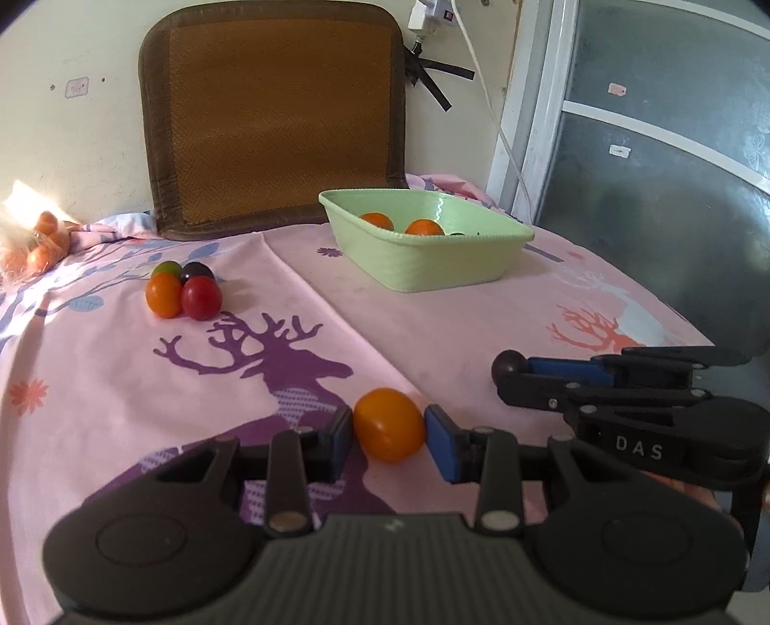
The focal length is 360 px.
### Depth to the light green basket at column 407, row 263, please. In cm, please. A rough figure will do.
27 centimeters or so.

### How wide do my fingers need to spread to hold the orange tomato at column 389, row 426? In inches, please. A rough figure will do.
My estimate is 1 inch.

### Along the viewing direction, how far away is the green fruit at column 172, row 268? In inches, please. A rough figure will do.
It's 9 inches away.

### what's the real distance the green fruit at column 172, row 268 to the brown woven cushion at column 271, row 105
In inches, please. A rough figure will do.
Somewhere around 12 inches.

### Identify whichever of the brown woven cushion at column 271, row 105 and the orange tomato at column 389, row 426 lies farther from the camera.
The brown woven cushion.

